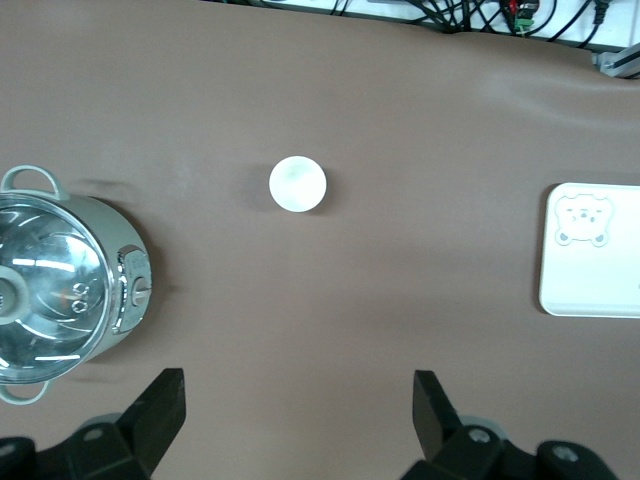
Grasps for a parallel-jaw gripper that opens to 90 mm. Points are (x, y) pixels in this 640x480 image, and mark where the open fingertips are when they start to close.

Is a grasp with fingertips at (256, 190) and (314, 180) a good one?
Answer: No

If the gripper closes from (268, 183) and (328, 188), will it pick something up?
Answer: Yes

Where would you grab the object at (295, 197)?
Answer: [[268, 193], [327, 178]]

